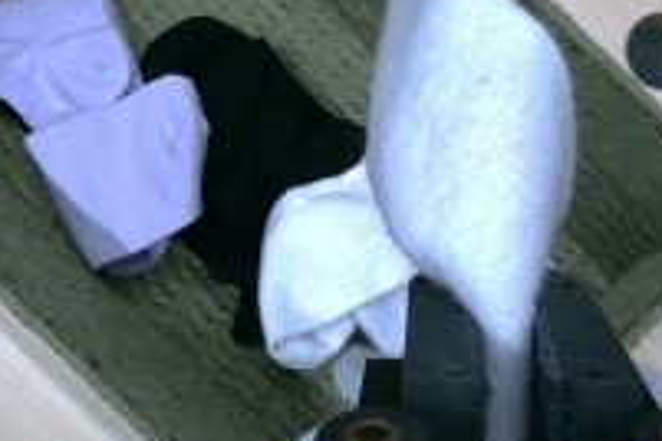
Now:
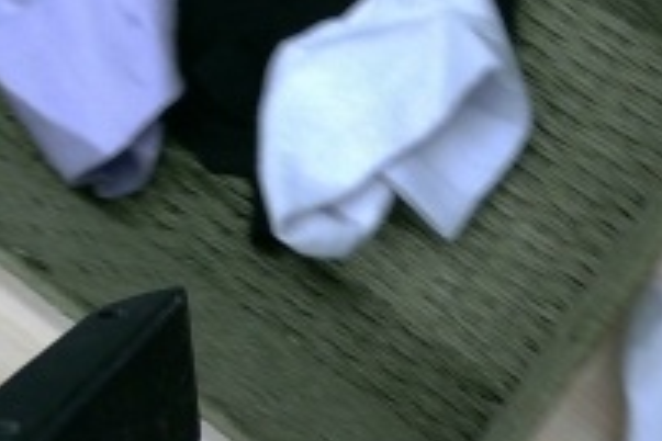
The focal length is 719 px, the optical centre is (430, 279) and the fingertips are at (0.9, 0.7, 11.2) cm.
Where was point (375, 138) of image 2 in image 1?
[352, 285]
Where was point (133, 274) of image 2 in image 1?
[125, 340]
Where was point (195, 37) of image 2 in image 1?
[217, 167]
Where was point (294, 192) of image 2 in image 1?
[285, 317]
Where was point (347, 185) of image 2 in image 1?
[326, 319]
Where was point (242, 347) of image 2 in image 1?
[209, 416]
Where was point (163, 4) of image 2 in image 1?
[199, 142]
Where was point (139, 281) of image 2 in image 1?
[131, 347]
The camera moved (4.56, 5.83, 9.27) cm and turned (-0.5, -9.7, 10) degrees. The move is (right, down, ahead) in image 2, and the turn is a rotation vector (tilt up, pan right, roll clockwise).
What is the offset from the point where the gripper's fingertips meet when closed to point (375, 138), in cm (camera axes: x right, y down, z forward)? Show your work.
Same point in image 1: (352, 285)
Lens distortion: small
Corrected for the turn = (352, 285) rotated by (0.5, 9.7, -10) degrees = (475, 282)
Shift in y = 282 - 138 = 144 px
Pixels from centre = 282 - 279 = 3 px
Depth = (focal length * move down - pixels from centre * move ahead) / shift = (719 * 5.83 - 3 * 9.27) / 144 = (4191.77 - 27.81) / 144 = 4163.96 / 144 = 28.9 cm
Right of the camera = (x - centre x) * depth / focal length = (375 - 430) * 28.9 / 719 = -2.2 cm
Down from the camera = (y - centre y) * depth / focal length = (138 - 279) * 28.9 / 719 = -5.7 cm
From the fingertips = (right, down, depth) - fingertips = (-2.2, -5.7, 28.9) - (0.9, 0.7, 11.2) = (-3.1, -6.4, 17.7) cm
Between the fingers? no
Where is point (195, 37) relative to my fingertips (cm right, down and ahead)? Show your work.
Same point in image 1: (217, 167)
Lens distortion: small
Corrected for the turn = (217, 167) rotated by (0.5, 9.7, -10) degrees = (328, 192)
Shift in y = 192 - 37 = 155 px
Pixels from centre = 192 - 279 = -87 px
Depth = (focal length * move down - pixels from centre * move ahead) / shift = (719 * 5.83 - (-87) * 9.27) / 155 = (4191.77 - (-806.49)) / 155 = 4998.26 / 155 = 32.2 cm
Right of the camera = (x - centre x) * depth / focal length = (195 - 430) * 32.2 / 719 = -10.5 cm
Down from the camera = (y - centre y) * depth / focal length = (37 - 279) * 32.2 / 719 = -10.8 cm
From the fingertips = (right, down, depth) - fingertips = (-10.5, -10.8, 32.2) - (0.9, 0.7, 11.2) = (-11.4, -11.5, 21.0) cm
Between the fingers? no
